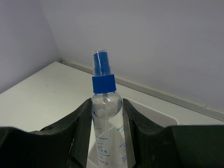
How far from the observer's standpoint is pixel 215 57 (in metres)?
0.289

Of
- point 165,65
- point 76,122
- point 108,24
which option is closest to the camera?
point 76,122

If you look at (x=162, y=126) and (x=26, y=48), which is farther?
(x=26, y=48)

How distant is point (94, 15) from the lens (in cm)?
41.4

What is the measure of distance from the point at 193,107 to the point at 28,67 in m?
0.623

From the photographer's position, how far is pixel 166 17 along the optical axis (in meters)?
0.300

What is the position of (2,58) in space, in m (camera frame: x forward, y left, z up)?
(0.495, 0.400, 0.095)

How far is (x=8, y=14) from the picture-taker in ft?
1.546

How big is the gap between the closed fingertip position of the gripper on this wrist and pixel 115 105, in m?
0.021

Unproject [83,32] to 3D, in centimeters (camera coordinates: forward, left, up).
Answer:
(48.7, 10.5, 18.7)

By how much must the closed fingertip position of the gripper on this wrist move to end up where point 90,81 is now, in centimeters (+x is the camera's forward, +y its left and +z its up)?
(35.9, 7.8, 3.4)

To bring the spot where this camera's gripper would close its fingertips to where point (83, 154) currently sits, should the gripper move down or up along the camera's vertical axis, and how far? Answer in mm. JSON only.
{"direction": "down", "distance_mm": 31}

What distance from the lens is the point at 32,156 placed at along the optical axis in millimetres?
44

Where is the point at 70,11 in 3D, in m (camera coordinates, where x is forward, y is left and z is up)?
(0.465, 0.144, 0.250)

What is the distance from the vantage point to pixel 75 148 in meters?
0.079

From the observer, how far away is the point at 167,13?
294 millimetres

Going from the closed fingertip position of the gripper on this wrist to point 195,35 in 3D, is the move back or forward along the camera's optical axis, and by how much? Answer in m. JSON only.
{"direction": "forward", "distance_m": 0.138}

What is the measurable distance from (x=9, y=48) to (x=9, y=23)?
0.085 m

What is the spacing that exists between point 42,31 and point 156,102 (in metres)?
0.532

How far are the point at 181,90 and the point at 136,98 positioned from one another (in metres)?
0.126

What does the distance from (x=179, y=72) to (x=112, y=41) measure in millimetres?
215

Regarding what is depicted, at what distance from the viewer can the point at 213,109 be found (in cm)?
35.7

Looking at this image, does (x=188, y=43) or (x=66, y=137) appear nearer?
(x=66, y=137)

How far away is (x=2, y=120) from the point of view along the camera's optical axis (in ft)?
1.319

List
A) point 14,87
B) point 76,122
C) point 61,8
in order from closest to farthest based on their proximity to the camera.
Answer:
point 76,122, point 61,8, point 14,87

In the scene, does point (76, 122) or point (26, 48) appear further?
point (26, 48)

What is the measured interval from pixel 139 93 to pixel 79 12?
32.3cm
